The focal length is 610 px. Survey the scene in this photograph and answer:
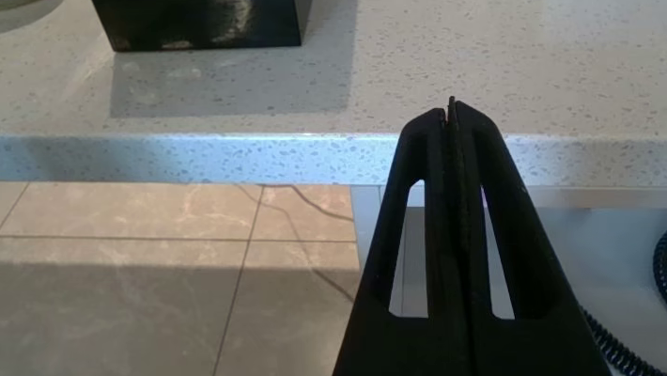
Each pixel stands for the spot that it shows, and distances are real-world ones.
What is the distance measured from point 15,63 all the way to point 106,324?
104.0 centimetres

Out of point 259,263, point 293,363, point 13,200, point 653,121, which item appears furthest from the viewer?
point 13,200

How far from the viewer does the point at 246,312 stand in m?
1.31

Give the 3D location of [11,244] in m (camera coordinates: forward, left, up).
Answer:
(1.534, 0.759, -0.132)

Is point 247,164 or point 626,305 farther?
point 626,305

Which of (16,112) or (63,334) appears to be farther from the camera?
(63,334)

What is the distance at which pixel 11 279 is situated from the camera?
4.807 feet

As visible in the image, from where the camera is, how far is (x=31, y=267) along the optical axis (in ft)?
4.85

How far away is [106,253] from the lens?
4.808 ft

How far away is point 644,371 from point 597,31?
399 mm

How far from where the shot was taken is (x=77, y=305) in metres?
1.39

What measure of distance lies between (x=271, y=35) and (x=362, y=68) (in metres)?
0.07

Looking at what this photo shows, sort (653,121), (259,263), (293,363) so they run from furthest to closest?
(259,263) → (293,363) → (653,121)

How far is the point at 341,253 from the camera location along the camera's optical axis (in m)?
1.38

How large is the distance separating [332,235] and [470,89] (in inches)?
42.80

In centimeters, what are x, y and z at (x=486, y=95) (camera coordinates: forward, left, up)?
(33.8, -8.7, 5.3)

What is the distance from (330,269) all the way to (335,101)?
1.03 metres

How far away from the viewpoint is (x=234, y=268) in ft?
4.52

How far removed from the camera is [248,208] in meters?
1.49

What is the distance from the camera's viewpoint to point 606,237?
28.05 inches

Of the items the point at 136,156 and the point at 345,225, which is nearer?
the point at 136,156

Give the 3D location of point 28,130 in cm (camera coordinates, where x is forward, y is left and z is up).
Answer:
(35.9, 17.1, 3.3)

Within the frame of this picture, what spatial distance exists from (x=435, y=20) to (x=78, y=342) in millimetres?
1182
